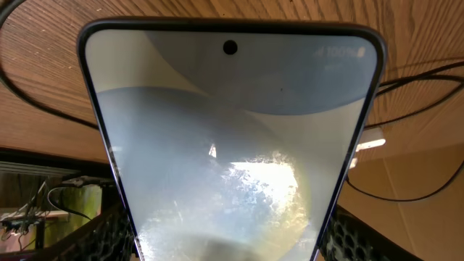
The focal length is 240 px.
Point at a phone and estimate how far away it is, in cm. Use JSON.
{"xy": [233, 98], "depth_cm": 6.6}
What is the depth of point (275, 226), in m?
0.090
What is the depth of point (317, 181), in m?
0.079
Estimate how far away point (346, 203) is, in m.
0.788
